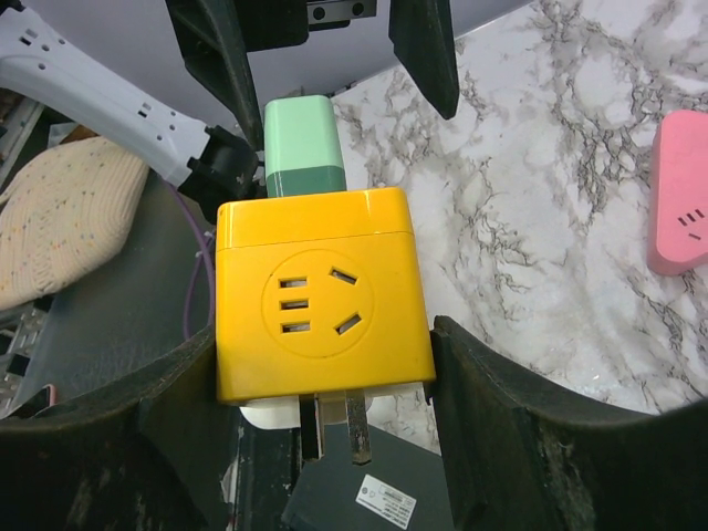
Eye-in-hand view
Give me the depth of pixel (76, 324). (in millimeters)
Around 687 mm
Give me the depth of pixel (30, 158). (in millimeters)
Around 2144 mm
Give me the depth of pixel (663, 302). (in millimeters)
Around 334 mm
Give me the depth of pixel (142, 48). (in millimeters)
Around 664 mm
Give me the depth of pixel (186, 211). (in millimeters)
Around 707 mm
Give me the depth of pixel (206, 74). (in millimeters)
Around 188 mm
